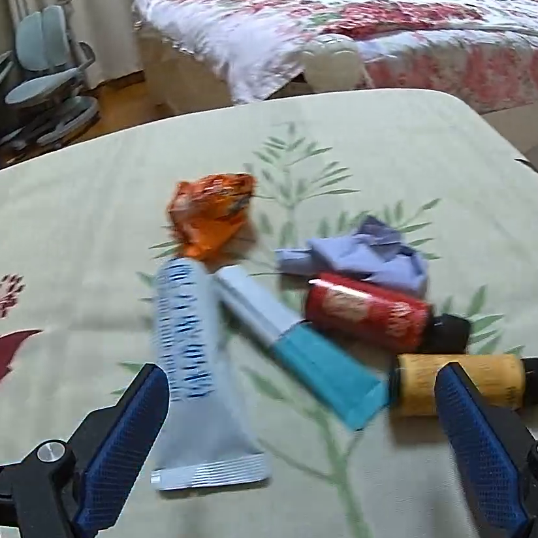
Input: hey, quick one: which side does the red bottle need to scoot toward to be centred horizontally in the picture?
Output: left
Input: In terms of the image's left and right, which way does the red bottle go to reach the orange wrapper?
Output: left
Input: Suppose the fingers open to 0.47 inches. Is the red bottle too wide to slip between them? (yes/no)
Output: yes
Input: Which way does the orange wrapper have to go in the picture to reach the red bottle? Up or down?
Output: down
